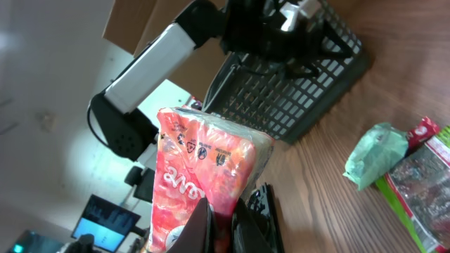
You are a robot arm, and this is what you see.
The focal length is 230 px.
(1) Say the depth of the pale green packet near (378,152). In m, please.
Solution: The pale green packet near (378,152) sits about 0.360 meters away.
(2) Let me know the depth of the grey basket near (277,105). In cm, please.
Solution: Roughly 61.1 centimeters.
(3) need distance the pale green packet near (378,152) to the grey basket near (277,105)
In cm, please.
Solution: I'd say 28.8 centimeters.
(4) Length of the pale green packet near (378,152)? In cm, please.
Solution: About 10.4 centimeters, I think.
